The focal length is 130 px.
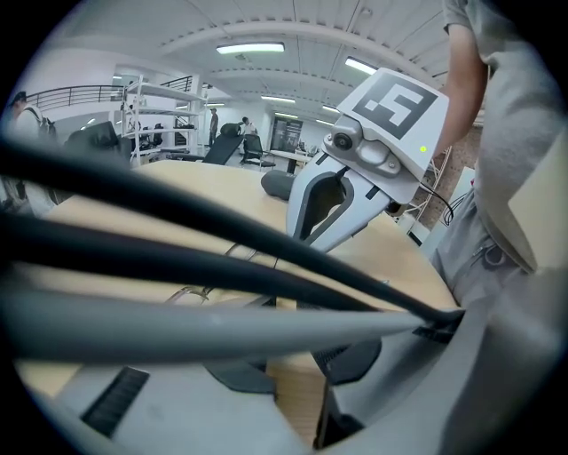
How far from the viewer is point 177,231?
16.8 cm

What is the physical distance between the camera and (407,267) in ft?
0.686

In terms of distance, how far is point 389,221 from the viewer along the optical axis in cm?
36.3

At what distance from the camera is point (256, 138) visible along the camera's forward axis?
271.7 cm
